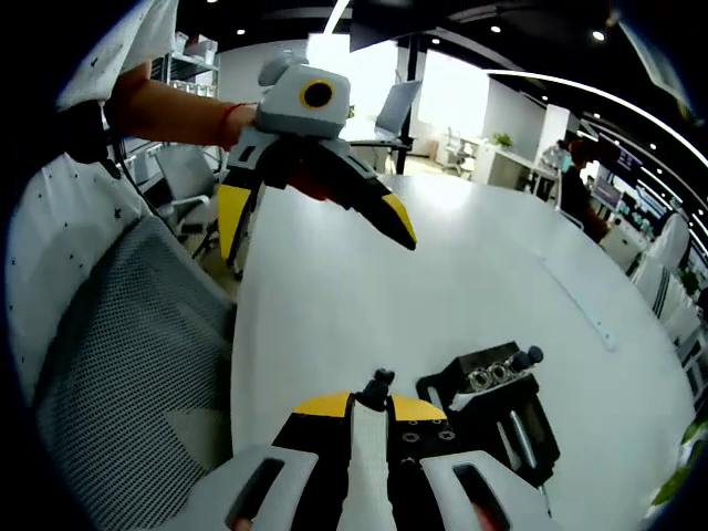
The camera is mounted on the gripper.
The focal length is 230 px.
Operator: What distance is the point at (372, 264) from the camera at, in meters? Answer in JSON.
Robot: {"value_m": 0.347}
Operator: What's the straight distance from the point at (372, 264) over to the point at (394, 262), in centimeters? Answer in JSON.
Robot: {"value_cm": 3.6}
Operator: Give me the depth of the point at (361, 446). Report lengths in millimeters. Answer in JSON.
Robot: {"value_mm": 168}
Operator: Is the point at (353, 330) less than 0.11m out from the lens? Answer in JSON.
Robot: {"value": false}
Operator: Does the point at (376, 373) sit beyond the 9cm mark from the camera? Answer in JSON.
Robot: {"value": true}
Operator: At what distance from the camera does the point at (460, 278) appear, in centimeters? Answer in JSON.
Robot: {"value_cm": 34.6}
